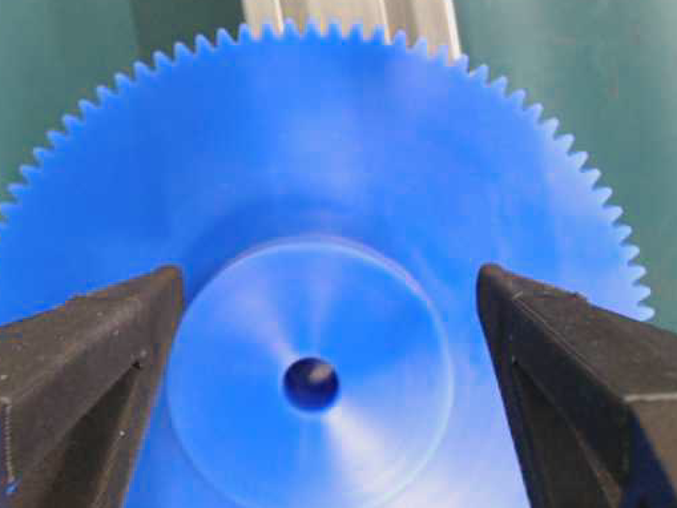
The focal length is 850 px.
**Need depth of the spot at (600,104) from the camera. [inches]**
I'd estimate 9.5 in.

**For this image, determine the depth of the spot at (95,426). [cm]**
Approximately 12.7 cm.

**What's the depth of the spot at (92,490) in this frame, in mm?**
The depth is 121 mm.

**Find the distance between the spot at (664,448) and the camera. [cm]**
About 7.7 cm.

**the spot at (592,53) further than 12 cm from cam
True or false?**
True

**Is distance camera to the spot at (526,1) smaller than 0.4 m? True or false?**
True

